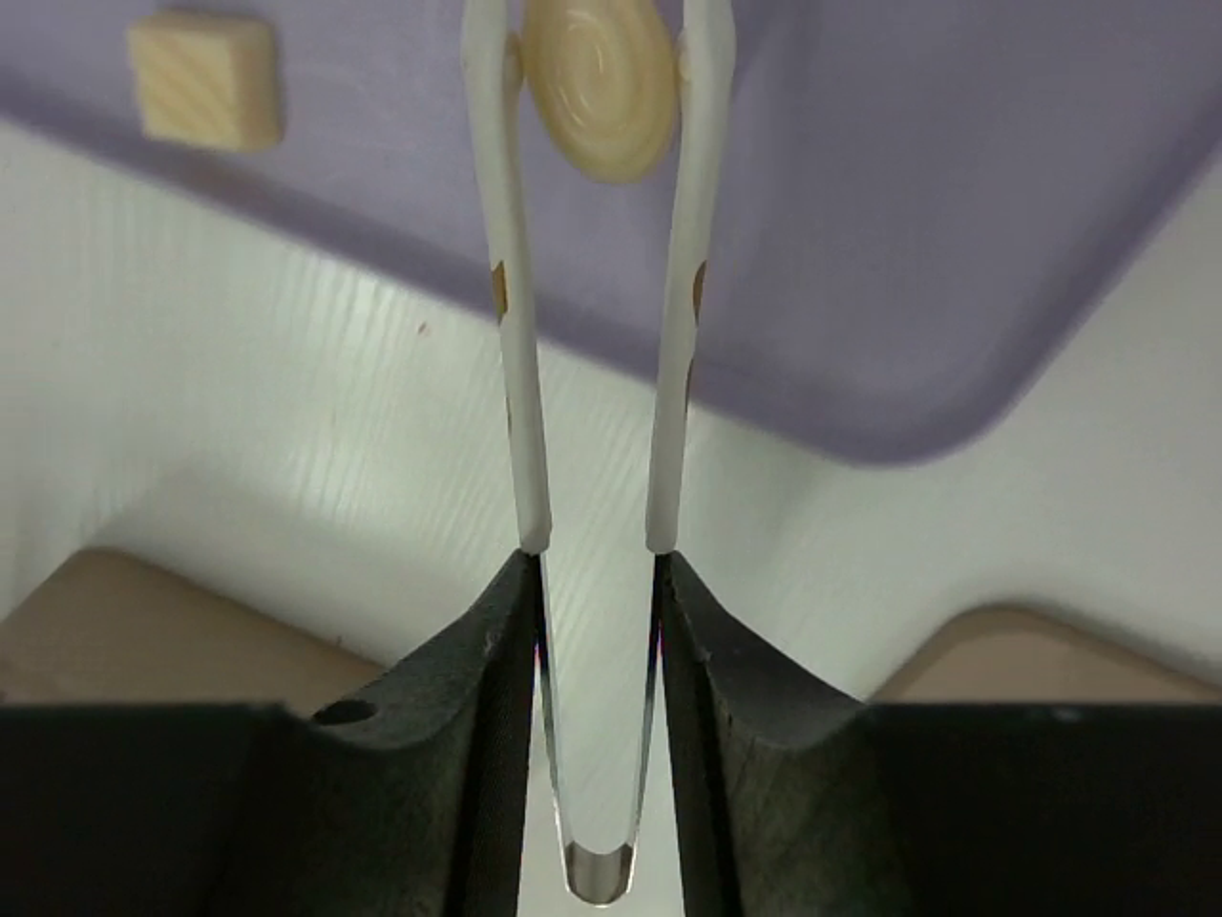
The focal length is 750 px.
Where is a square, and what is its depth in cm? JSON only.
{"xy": [205, 67], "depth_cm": 16.6}
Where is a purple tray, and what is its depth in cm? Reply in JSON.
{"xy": [951, 167], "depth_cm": 17.0}
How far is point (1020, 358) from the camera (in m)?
0.191
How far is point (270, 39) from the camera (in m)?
0.169
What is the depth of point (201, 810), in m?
0.032
